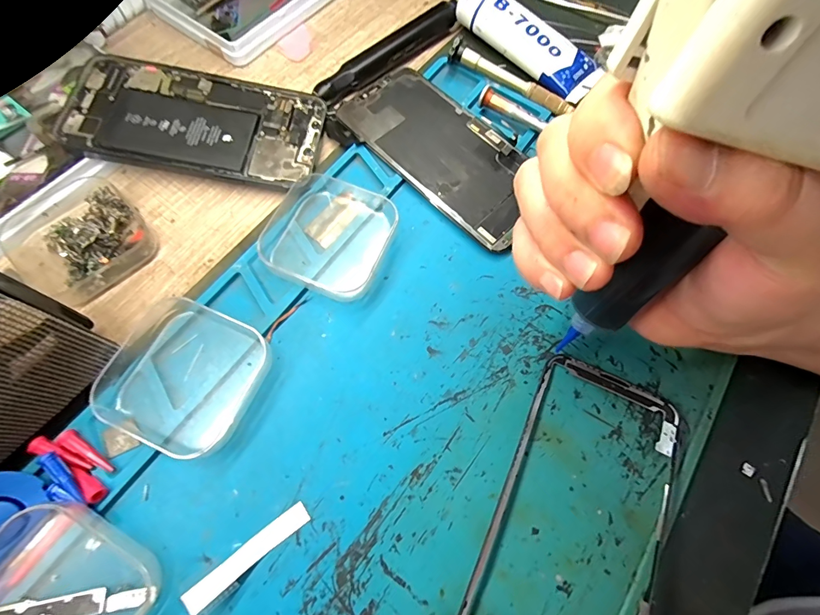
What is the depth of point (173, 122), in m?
0.23
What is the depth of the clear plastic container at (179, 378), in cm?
18.3
